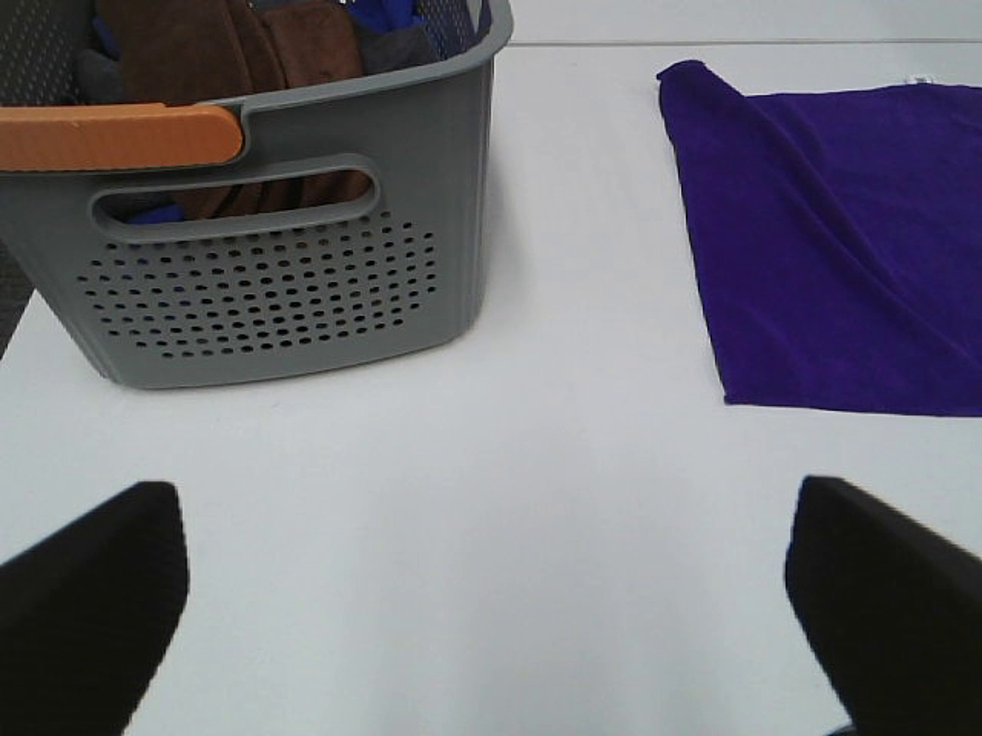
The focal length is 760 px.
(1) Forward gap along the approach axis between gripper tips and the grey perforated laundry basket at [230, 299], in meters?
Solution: roughly 0.280 m
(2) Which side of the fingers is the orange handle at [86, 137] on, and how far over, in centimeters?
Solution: left: 15.4 cm
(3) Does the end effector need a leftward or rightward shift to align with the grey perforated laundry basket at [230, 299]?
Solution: left
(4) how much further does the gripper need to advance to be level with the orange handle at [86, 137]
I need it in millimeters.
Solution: roughly 208 mm
